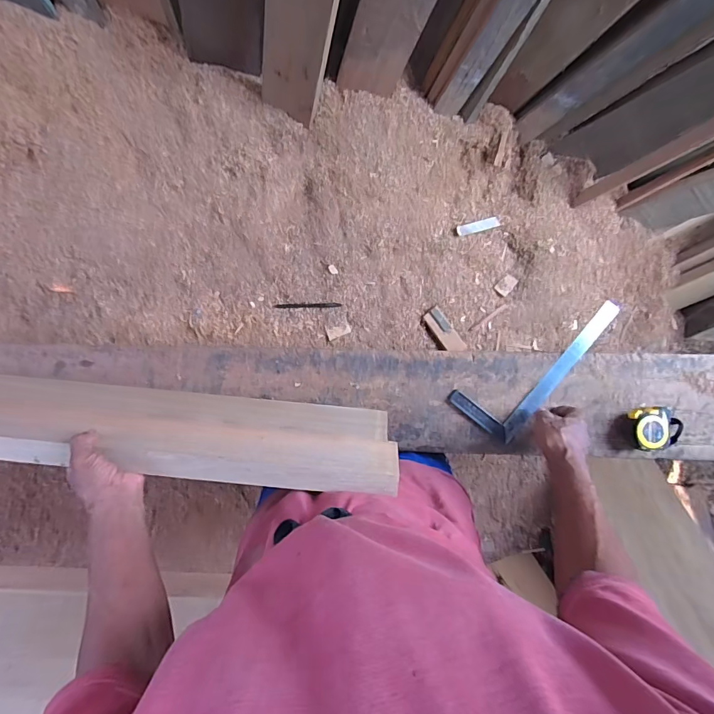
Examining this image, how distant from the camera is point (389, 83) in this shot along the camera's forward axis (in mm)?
766

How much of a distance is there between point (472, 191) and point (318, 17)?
451 millimetres

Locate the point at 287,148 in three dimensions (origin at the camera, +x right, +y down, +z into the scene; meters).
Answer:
(-0.138, -0.414, 0.813)

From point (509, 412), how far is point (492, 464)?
665 millimetres

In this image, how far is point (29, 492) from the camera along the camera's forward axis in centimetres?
144.6

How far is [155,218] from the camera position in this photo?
822mm

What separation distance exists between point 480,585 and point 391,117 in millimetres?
815

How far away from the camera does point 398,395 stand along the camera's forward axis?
2.377 ft

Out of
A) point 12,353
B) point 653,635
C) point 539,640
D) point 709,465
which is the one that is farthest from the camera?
point 709,465

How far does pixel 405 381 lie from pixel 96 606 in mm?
510

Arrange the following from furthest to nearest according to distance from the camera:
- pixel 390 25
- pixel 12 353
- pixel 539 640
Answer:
pixel 12 353, pixel 390 25, pixel 539 640

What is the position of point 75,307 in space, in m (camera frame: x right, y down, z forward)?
(-0.602, -0.107, 0.876)

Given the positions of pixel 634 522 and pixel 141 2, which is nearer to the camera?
pixel 141 2

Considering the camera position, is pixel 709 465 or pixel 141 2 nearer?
pixel 141 2

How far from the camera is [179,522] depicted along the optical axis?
1405mm

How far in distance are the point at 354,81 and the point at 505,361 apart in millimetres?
592

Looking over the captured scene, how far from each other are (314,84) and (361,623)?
78.7 centimetres

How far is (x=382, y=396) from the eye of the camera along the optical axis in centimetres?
72.8

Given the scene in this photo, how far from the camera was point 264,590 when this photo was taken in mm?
342

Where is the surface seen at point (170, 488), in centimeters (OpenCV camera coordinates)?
(-64.4, 45.5, 141.9)

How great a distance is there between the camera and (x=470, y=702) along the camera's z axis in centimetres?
20.1

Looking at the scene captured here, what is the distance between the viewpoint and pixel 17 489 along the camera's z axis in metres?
1.44
